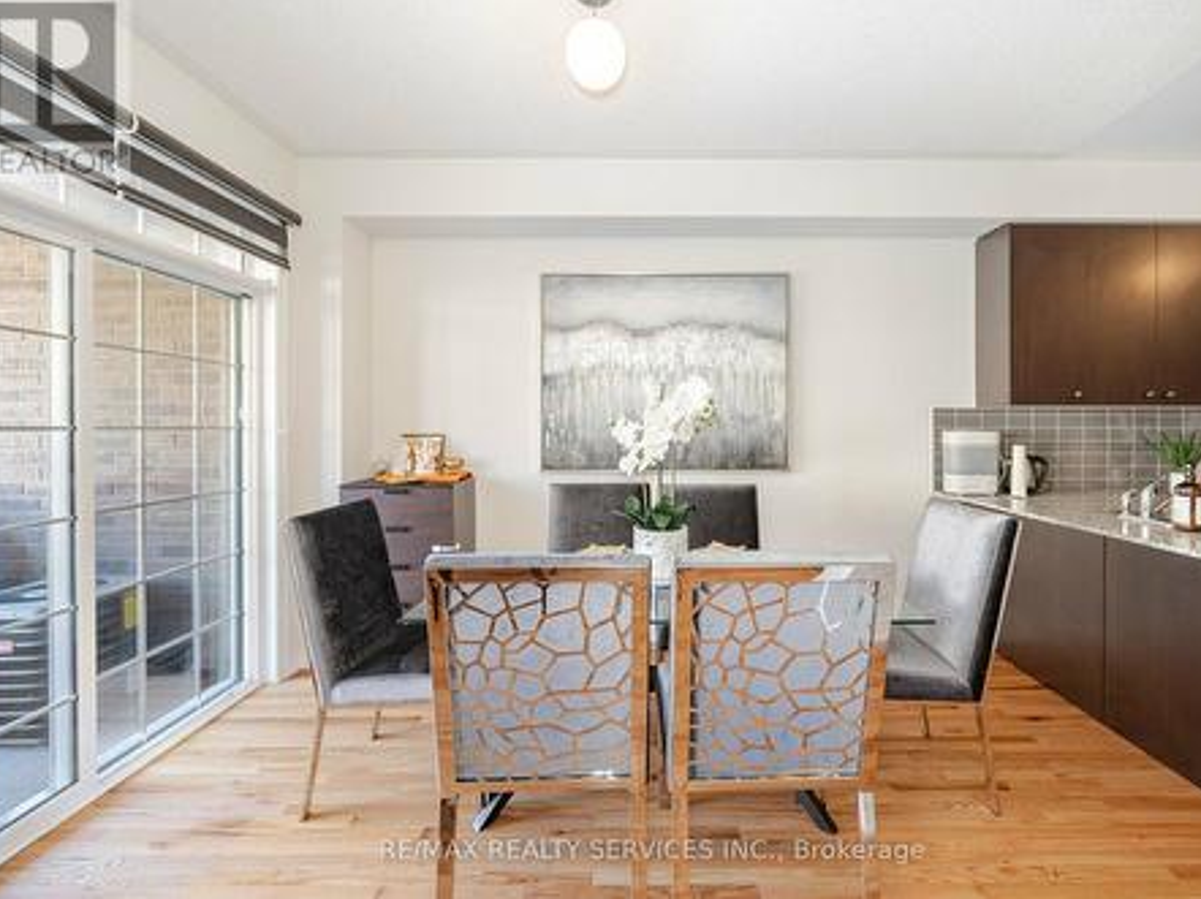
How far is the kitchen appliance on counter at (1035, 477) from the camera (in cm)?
377.7
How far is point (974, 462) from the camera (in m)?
3.619
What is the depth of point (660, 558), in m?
2.199
